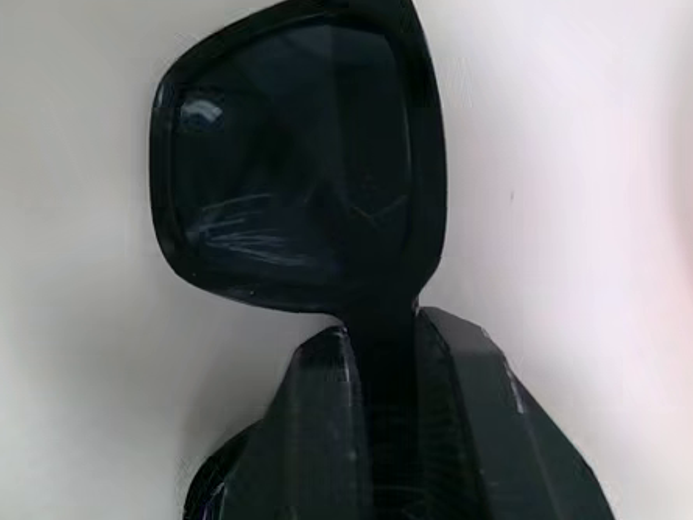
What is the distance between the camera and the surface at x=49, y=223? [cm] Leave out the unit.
10.3
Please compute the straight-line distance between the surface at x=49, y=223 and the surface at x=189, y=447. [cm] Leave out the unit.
4.6
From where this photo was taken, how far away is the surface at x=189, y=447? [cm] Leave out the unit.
10.4
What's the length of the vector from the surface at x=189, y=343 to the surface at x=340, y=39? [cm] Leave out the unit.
5.8
